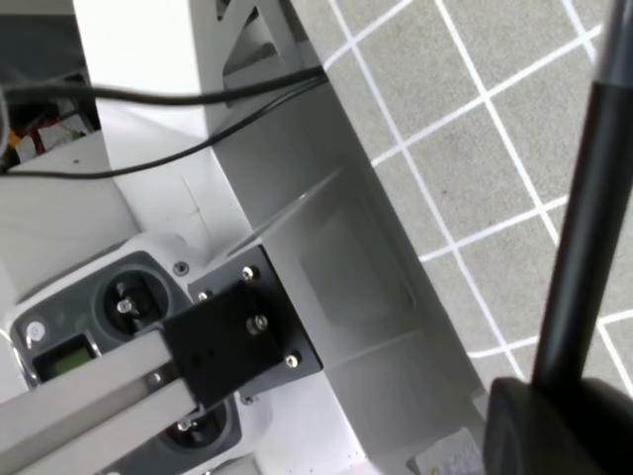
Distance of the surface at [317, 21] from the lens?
About 0.334 m.
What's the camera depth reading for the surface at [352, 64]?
Around 0.326 m.
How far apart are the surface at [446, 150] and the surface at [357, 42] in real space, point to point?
It comes to 0.076 m.
